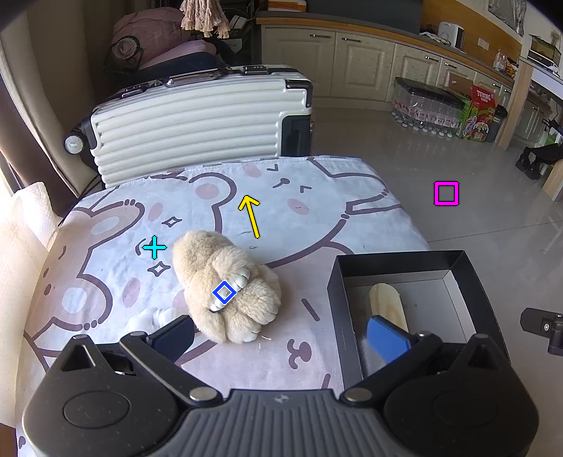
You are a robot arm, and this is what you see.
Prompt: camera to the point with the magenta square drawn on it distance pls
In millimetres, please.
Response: 805 mm

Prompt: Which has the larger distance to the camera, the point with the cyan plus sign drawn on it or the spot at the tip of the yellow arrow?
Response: the spot at the tip of the yellow arrow

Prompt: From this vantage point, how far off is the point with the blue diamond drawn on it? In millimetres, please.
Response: 275 mm

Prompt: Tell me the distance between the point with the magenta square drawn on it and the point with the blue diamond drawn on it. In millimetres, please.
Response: 894 mm

